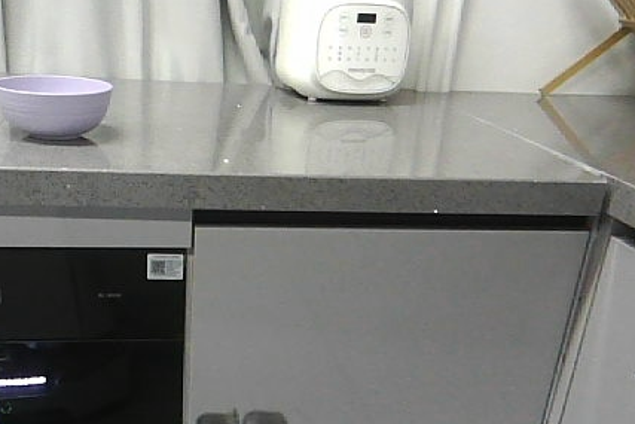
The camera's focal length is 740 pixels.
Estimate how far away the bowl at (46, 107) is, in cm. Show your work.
Physical size ≈ 11.8 cm
Endpoints: (0, 107), (107, 107)
Size in the image = 107 - 0 = 107 px
Depth = focal length * physical size / size in the image = 740 * 11.8 / 107 = 81.6 cm
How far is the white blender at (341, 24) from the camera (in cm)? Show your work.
Physical size ≈ 19.8 cm
Endpoints: (280, 24), (409, 24)
Size in the image = 409 - 280 = 129 px
Depth = focal length * physical size / size in the image = 740 * 19.8 / 129 = 113.6 cm
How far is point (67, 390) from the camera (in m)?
0.845
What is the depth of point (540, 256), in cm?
84.2
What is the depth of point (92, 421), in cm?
87.0
